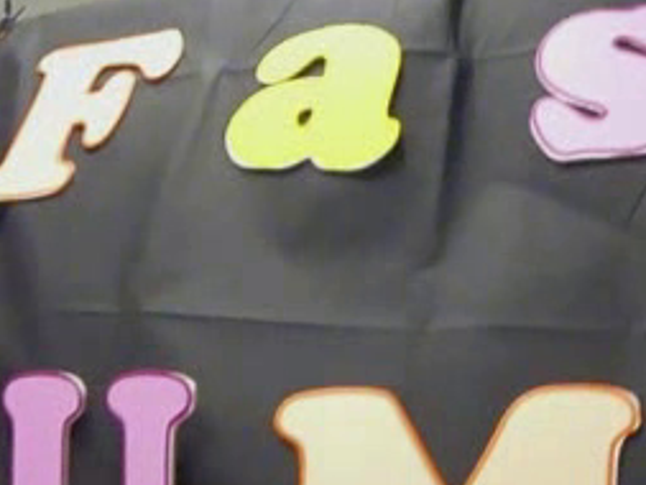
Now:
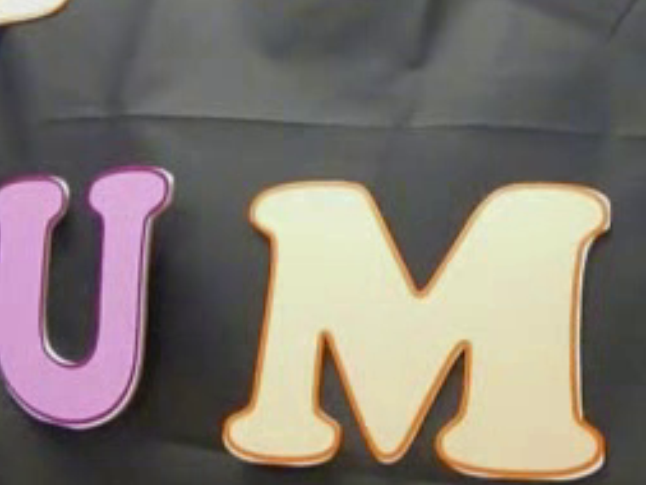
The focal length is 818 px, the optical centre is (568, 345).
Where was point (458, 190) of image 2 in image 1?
[485, 394]
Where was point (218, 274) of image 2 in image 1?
[246, 482]
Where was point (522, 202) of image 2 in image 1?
[550, 405]
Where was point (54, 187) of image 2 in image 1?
[69, 386]
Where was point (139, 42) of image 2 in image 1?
[147, 231]
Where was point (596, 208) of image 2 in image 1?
[625, 407]
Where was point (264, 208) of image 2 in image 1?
[289, 415]
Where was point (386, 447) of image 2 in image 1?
out of view
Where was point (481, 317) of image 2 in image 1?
out of view
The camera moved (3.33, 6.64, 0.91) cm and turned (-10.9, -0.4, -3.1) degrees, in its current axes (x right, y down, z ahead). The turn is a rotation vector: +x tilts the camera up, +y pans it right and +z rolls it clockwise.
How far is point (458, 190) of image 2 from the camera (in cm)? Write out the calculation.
Same point in image 1: (485, 394)
Lens distortion: too large to triangulate
Depth: about 77.6 cm
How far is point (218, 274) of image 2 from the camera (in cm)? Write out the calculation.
Same point in image 1: (246, 482)
Lens distortion: too large to triangulate
Depth: about 77.5 cm
